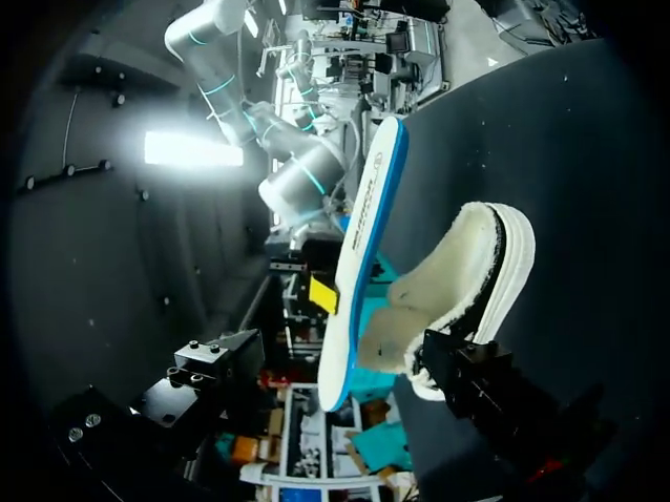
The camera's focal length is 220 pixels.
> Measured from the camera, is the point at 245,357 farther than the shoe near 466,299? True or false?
false
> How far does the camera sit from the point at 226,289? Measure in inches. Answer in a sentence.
The point at 226,289 sits 165.6 in from the camera.
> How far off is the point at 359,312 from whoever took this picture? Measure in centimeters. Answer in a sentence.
Relative to the camera, the point at 359,312 sits at a depth of 13.0 cm.
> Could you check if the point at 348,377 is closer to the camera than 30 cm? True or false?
true
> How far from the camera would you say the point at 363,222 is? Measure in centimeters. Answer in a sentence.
From the viewpoint of this photo, the point at 363,222 is 14.2 cm away.
